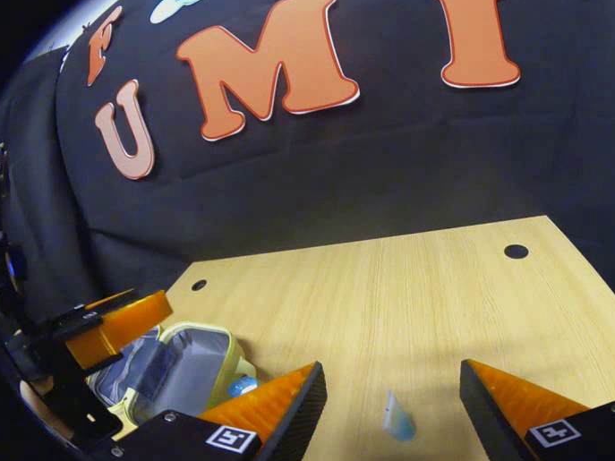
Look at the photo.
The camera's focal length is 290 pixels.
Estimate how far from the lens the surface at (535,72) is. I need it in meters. 0.330 m or so.
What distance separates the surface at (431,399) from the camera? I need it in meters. Approximately 0.287 m.
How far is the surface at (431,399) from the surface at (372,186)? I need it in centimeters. Around 47.6 cm.
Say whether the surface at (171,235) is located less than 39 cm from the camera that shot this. Nope.
